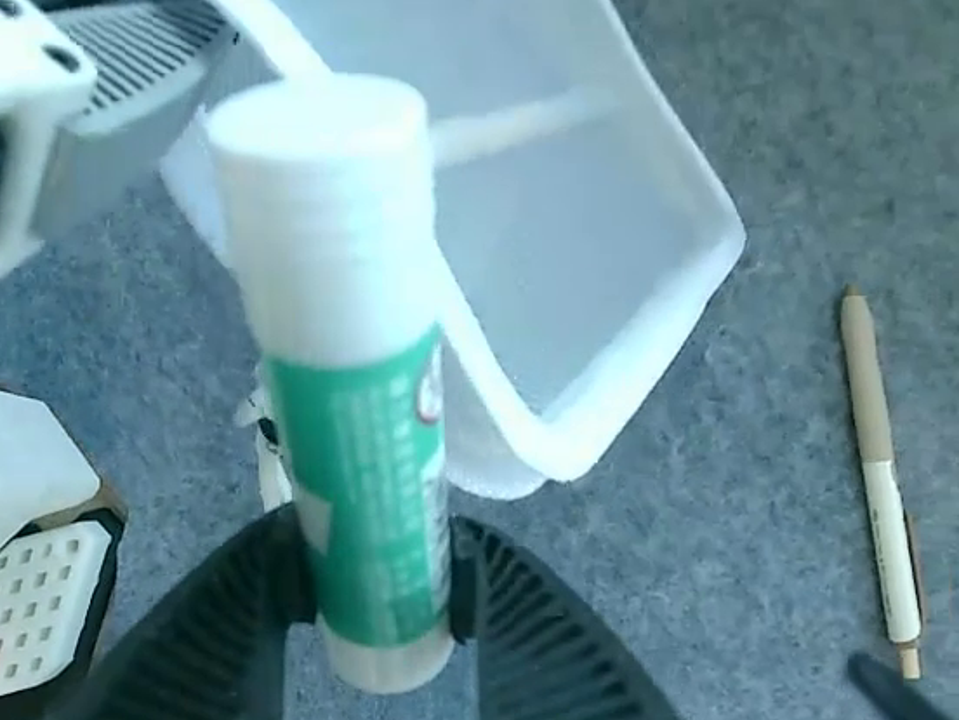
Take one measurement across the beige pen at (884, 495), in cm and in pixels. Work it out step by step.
Real size: about 14.4 cm
Edges: (852, 287), (913, 678)
Apparent size = sqrt((913 - 852)^2 + (678 - 287)^2) = 396 px
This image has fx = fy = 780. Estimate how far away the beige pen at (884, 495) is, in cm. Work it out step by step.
Distance from the camera = focal length * real size / apparent size = 780 * 14.4 / 396 = 28.4 cm
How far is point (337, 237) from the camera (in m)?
0.080
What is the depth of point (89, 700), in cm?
8.3
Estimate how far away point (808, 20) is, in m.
0.319
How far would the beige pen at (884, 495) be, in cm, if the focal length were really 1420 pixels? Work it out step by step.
Distance from the camera = focal length * real size / apparent size = 1420 * 14.4 / 396 = 51.6 cm
